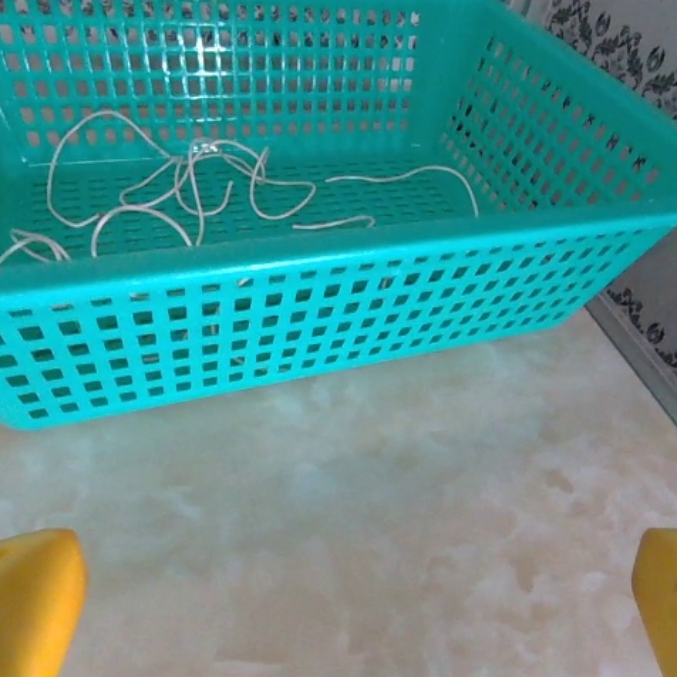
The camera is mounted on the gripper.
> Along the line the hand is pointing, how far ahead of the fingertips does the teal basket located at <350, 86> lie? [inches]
Roughly 13.8in
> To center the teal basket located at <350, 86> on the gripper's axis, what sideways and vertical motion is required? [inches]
Left 0.2in, up 2.7in
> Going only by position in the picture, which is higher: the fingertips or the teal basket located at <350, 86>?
The teal basket located at <350, 86>
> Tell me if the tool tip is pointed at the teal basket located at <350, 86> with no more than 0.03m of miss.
No
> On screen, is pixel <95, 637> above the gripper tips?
No
